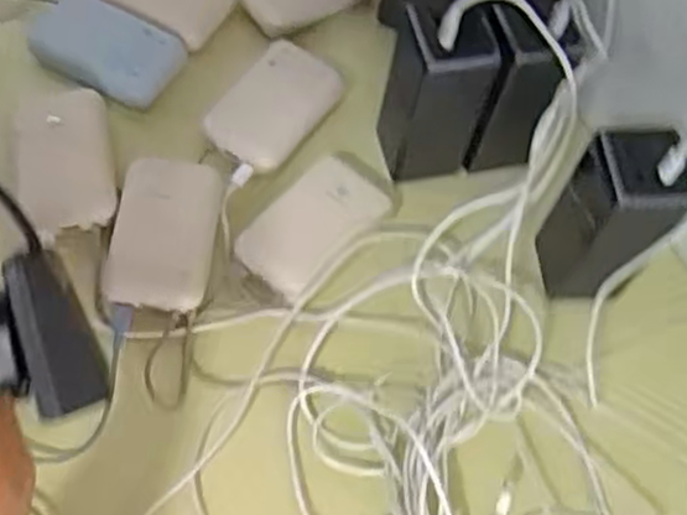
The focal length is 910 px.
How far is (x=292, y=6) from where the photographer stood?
0.685 m

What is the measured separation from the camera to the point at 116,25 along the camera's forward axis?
2.193 feet

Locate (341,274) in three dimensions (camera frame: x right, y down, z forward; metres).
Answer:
(-0.002, 0.011, 0.584)

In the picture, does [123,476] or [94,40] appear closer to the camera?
[123,476]

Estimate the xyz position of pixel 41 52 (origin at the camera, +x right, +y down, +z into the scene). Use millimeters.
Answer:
(-220, -150, 658)

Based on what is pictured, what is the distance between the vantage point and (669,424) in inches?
22.92

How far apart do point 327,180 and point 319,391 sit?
148 mm

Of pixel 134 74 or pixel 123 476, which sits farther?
pixel 134 74

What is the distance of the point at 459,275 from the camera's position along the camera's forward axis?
58.3 cm

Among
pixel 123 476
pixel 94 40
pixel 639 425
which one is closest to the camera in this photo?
pixel 123 476

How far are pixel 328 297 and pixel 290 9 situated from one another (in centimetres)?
23.9

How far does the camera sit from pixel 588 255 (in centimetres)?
60.6

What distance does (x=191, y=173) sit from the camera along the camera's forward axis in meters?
0.597

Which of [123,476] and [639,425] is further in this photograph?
[639,425]

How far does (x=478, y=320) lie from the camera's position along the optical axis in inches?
23.42

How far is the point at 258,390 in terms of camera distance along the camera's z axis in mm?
557

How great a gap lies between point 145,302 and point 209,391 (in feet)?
0.231

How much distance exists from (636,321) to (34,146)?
1.377 ft

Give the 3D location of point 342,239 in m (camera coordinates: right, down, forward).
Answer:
(-0.001, -0.012, 0.592)

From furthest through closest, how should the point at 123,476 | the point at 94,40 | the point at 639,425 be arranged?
the point at 94,40
the point at 639,425
the point at 123,476

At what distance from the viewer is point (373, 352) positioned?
575mm

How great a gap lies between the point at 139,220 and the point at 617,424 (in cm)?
32.5

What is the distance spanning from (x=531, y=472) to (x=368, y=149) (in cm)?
24.9
